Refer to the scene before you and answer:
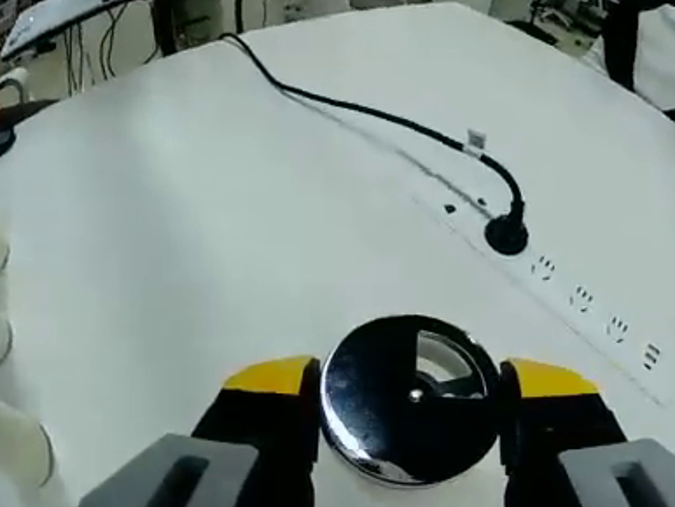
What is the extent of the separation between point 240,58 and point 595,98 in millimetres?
591

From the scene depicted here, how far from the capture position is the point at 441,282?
26.1cm

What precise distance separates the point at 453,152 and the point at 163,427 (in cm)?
35.1

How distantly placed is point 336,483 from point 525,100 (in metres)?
0.507

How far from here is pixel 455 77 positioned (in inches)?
18.17

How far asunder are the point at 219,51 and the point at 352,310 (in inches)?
18.33

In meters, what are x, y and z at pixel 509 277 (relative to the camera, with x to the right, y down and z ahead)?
(0.132, 0.021, 0.263)

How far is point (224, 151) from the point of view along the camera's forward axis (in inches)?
13.56

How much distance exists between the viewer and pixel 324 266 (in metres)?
0.269

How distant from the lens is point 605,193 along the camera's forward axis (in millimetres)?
324

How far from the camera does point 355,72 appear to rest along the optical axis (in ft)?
1.487

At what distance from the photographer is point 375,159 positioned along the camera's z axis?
0.341 m

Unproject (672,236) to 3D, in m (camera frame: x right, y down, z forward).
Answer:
(0.368, -0.002, 0.285)

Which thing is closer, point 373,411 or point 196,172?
point 373,411

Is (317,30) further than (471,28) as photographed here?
No

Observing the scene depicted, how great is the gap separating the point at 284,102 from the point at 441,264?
26.6cm

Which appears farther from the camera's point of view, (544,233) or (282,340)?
(544,233)

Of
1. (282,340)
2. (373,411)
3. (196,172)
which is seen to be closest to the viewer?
(373,411)

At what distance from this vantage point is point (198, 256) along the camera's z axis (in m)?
0.270

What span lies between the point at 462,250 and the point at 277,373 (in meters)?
0.214

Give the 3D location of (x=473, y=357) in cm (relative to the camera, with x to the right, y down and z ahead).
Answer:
(4.1, 3.4, 10.7)

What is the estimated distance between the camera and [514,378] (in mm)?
92

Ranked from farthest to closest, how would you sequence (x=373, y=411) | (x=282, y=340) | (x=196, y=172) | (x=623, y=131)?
1. (x=623, y=131)
2. (x=196, y=172)
3. (x=282, y=340)
4. (x=373, y=411)
